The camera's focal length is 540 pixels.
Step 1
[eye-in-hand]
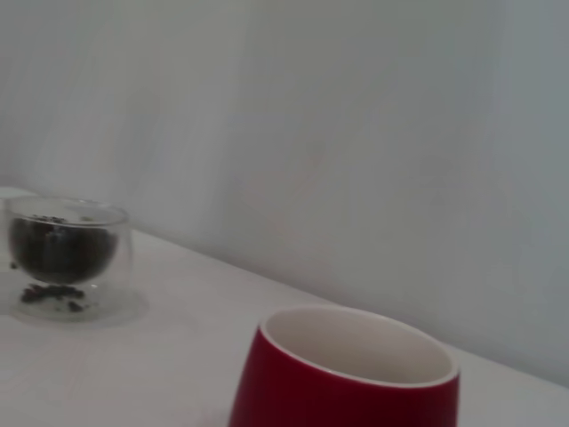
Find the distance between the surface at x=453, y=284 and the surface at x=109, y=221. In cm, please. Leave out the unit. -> 29.8
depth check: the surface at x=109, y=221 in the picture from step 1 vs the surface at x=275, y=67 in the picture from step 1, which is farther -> surface at x=275, y=67 in the picture from step 1
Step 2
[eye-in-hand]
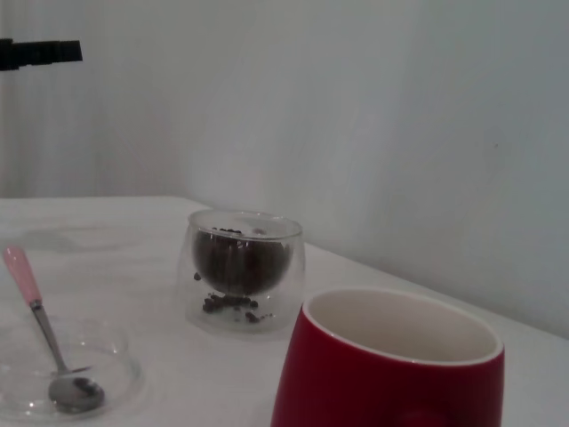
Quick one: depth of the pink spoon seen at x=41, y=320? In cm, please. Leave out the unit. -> 33.7
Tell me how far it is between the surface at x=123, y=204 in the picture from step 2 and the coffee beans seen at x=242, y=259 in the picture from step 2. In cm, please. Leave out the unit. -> 44.3
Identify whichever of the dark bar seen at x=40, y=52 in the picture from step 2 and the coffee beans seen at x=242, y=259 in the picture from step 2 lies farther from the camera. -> dark bar
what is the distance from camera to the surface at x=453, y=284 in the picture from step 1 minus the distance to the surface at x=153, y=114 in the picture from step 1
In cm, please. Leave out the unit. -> -16.5
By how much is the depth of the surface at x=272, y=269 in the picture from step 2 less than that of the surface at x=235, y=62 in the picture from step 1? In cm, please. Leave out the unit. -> 19.0
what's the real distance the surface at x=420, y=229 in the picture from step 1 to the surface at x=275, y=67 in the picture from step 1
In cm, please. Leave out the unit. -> 22.1
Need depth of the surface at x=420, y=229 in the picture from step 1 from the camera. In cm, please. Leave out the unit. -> 49.5
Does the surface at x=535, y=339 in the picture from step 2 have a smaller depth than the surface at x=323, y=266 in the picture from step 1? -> Yes.
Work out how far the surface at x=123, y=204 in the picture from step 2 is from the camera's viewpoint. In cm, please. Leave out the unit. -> 76.8
